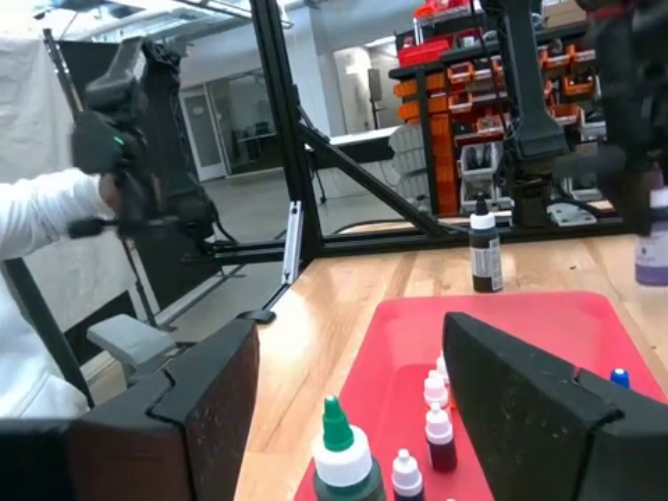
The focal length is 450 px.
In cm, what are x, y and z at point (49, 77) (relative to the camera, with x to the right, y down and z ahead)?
(-101.5, -61.7, 153.9)

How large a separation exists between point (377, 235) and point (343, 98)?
3135mm

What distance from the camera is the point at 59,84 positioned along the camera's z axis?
1576mm

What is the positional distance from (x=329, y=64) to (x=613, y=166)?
11.411ft

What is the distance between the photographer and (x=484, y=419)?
0.287ft

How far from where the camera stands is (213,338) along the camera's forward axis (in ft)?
0.28

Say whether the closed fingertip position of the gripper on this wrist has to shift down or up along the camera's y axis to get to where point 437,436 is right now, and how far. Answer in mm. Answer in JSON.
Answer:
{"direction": "down", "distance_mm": 110}

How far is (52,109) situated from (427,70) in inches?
59.20

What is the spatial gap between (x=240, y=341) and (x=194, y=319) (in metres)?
2.21

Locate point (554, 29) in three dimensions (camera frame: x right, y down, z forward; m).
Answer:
(0.746, -0.748, 1.560)

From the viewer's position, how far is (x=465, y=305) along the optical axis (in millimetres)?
421

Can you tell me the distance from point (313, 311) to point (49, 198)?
0.35 meters

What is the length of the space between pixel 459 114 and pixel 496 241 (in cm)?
165.8

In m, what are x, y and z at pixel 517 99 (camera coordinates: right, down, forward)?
(0.241, -0.200, 0.607)

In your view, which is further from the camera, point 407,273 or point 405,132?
point 405,132

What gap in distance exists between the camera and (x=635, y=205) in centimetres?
44.6

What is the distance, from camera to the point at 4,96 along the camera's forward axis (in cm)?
140.1

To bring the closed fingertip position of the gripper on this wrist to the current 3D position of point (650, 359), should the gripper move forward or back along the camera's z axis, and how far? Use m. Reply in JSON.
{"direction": "forward", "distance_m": 0.286}

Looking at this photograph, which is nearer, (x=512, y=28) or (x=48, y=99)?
(x=512, y=28)

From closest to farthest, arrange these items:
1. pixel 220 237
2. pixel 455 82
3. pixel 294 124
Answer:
1. pixel 294 124
2. pixel 220 237
3. pixel 455 82

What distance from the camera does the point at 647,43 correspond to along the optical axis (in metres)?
0.39

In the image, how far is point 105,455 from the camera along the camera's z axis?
0.04m

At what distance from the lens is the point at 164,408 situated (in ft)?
0.19

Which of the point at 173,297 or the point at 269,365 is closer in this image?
the point at 269,365

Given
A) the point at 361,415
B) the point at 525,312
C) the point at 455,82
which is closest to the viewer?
the point at 361,415

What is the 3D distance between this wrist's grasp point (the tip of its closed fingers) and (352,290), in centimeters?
52.2

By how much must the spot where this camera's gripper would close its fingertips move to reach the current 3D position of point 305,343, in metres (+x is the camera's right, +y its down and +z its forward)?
(-0.038, 0.087, 0.406)
